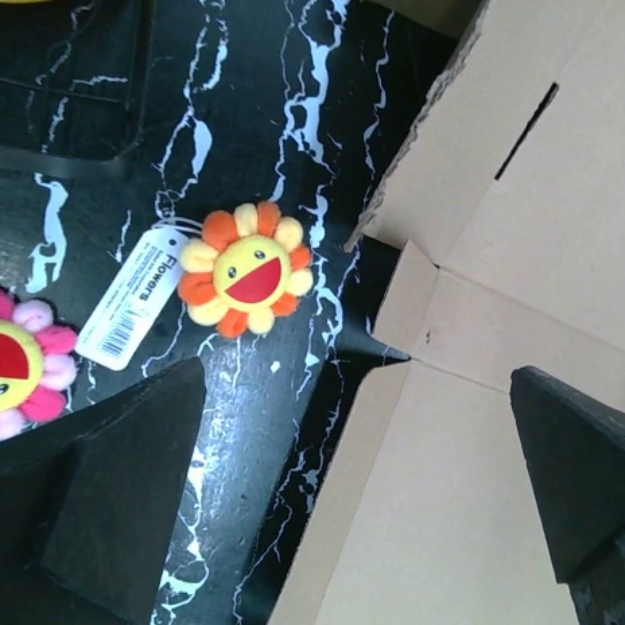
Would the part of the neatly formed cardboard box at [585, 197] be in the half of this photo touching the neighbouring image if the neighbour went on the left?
no
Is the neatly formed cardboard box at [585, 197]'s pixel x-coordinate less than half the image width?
no
